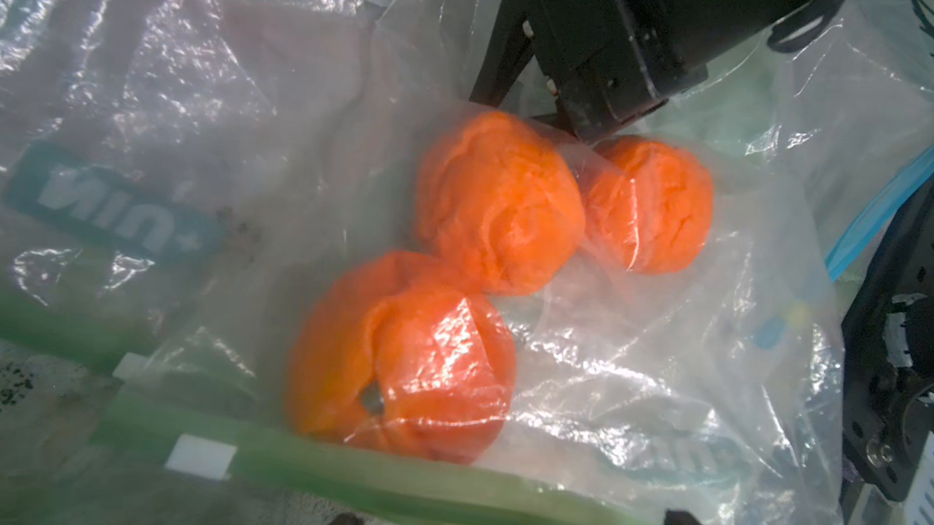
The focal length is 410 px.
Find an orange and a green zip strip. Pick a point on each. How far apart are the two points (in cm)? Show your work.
Orange: at (497, 201), depth ≈ 13.9 cm
Green zip strip: at (70, 341), depth ≈ 14.2 cm
Gap across the image ≈ 15.7 cm
Depth gap = 14.2 - 13.9 = 0.3 cm
Straight-line distance = √(gap across the image² + depth gap²) = √(15.7² + 0.3²) = 15.7 cm
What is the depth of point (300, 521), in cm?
15.2
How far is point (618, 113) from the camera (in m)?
0.136
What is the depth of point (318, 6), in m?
0.193
